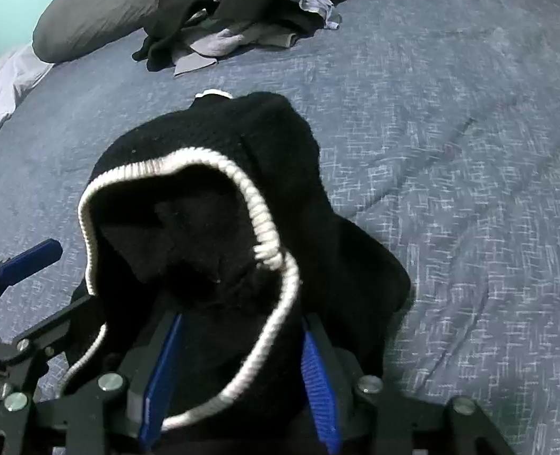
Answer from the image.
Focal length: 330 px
range to the point at (74, 204)	16 inches
nearer of the point at (166, 374) and the point at (34, 77)	the point at (166, 374)
relative depth the point at (244, 16) wrt the point at (384, 206)	6 inches
